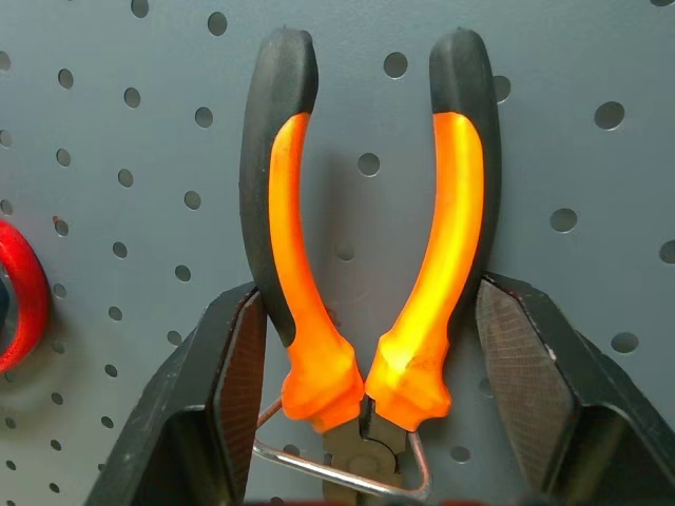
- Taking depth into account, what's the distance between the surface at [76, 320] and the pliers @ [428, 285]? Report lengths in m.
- Around 0.125 meters
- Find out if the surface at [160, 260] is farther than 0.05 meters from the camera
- Yes
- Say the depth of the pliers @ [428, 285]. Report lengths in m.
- Around 0.094 meters
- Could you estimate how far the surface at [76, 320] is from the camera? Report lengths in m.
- Around 0.146 meters
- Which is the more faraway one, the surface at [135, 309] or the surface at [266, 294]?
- The surface at [135, 309]
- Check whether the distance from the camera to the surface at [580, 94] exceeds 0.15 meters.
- No
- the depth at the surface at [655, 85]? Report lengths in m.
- Around 0.089 meters
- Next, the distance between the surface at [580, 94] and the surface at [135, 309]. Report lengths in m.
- Around 0.141 meters
